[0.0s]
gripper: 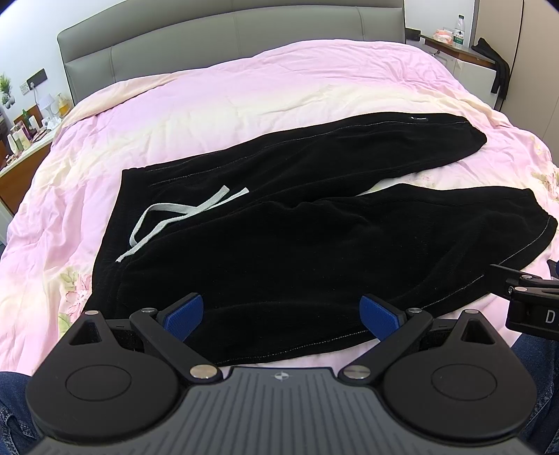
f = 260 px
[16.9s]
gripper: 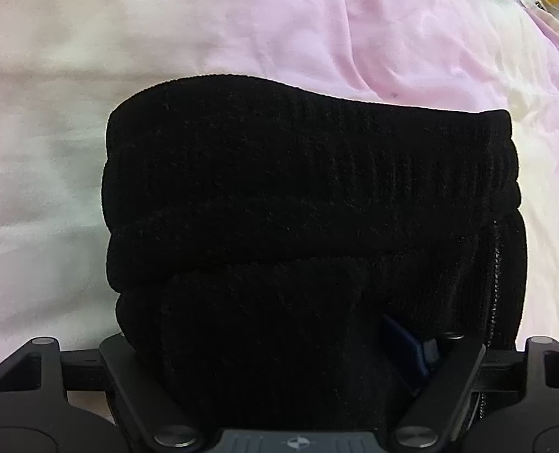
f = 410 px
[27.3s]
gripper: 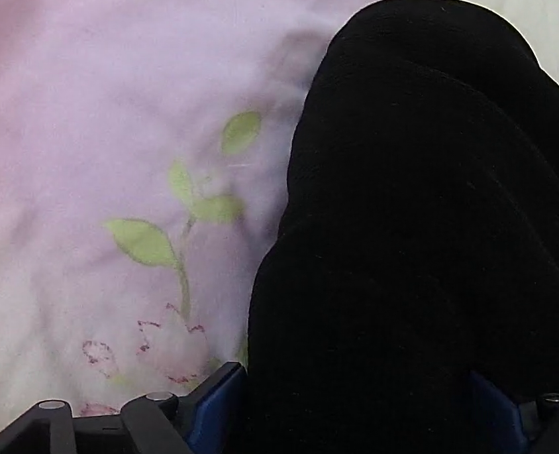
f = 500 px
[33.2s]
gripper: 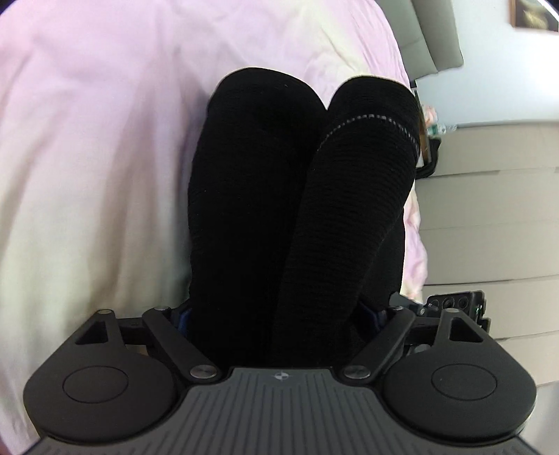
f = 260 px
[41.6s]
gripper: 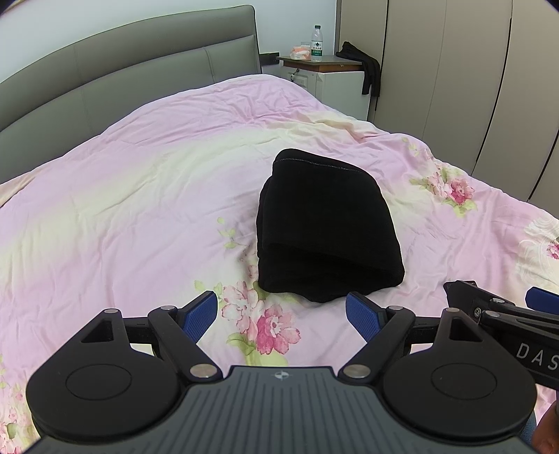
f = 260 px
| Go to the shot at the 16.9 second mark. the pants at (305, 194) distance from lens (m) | 0.088 |
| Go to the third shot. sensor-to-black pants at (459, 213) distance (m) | 0.145 |
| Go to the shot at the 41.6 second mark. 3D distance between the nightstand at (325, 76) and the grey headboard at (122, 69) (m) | 1.016 |
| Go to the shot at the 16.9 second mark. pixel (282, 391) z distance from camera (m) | 0.085 |
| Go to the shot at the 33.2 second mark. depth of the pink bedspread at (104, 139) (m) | 0.105 |
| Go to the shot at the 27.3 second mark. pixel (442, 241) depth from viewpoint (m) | 0.143 |
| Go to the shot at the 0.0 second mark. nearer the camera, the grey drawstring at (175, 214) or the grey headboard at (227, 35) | grey drawstring |
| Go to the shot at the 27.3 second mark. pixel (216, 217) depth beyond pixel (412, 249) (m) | 0.038 |
